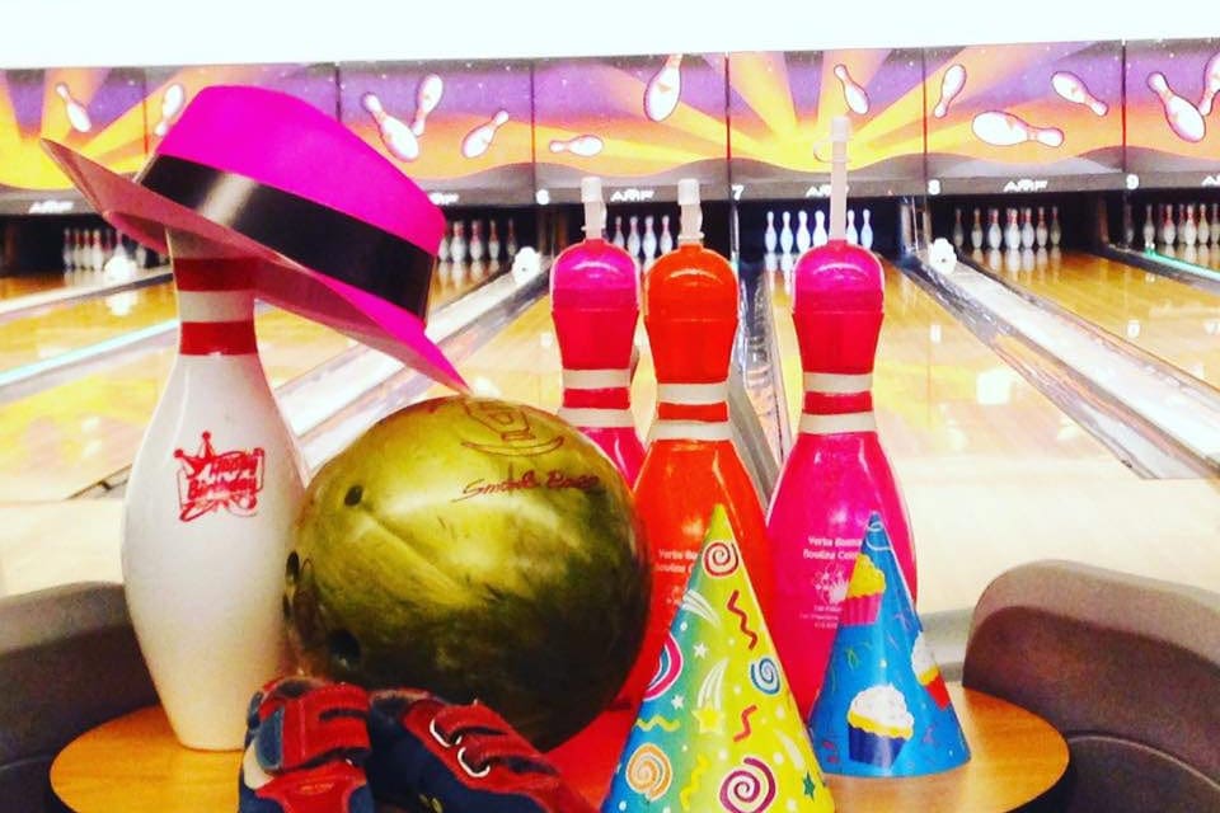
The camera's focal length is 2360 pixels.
Input: Test: the white bowling pin near (210, 511) width greater than 0.8 feet?
Output: Nope
Input: Along whichever side is longest, how long is the pink fedora hat near (287, 212), in feet? No need to be exact.
Output: 1 foot
Input: What depth would a depth sensor at the camera report for the white bowling pin near (210, 511), in feet? No need to be exact.
Output: 5 feet
Input: Which object is physically larger, the blue party hat with cupcake near (883, 681) or the pink bowling pin near (829, 447)?
Output: The pink bowling pin
Input: Can u tell how long the white bowling pin near (210, 511) is
Give it in feet. No need to be exact.
Output: 1 foot
